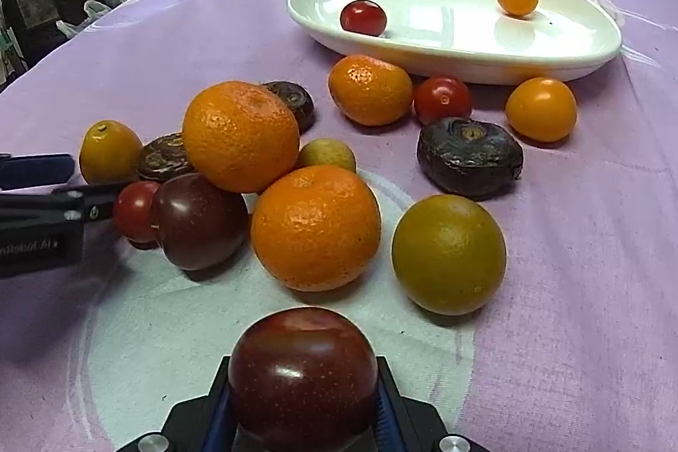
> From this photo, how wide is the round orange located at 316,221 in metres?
Around 0.044 m across.
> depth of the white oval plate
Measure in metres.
The depth is 0.265 m.
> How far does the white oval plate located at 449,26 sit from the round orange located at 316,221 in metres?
They're about 0.244 m apart.
